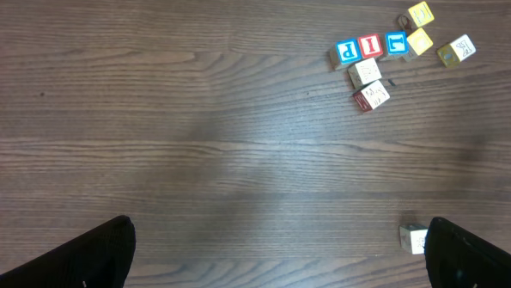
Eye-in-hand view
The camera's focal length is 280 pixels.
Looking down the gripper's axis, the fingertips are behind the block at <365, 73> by 11.9 inches.
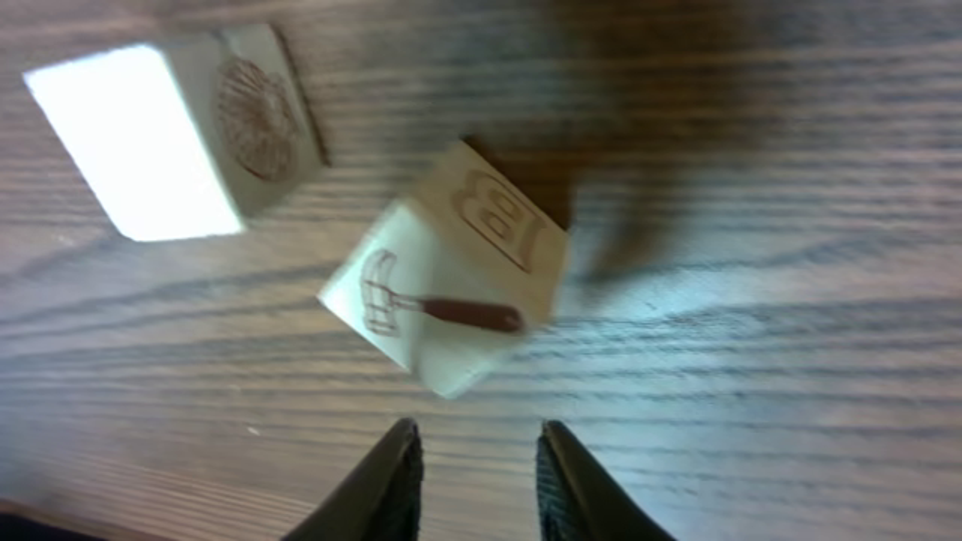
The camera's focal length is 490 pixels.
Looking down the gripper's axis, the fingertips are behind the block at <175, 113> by 0.2 inches.
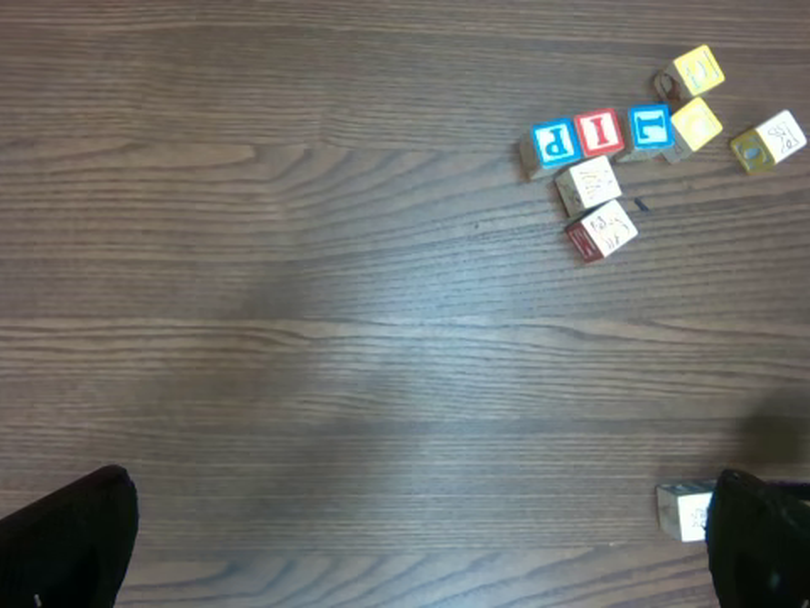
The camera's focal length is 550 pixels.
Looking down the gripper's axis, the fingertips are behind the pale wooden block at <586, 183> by 12.0 inches.
